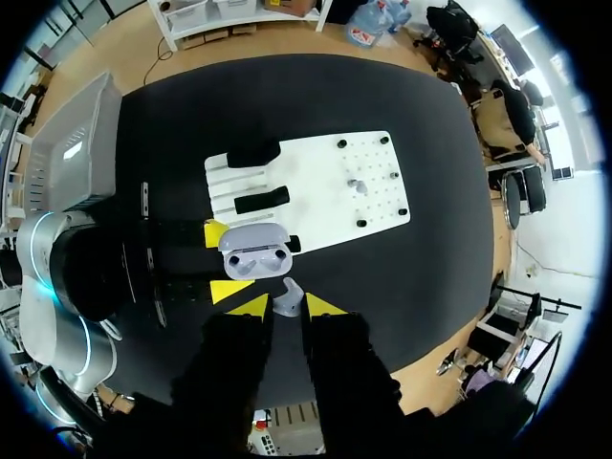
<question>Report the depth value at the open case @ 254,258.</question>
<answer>14.0 cm</answer>
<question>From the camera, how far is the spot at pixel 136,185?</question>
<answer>24.3 cm</answer>
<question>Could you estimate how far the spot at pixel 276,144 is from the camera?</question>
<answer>23.0 cm</answer>
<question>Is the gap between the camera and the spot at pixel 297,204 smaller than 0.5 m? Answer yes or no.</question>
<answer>yes</answer>
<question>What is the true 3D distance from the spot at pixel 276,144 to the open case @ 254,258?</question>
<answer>14.9 cm</answer>
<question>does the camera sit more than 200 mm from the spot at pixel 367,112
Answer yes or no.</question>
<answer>yes</answer>
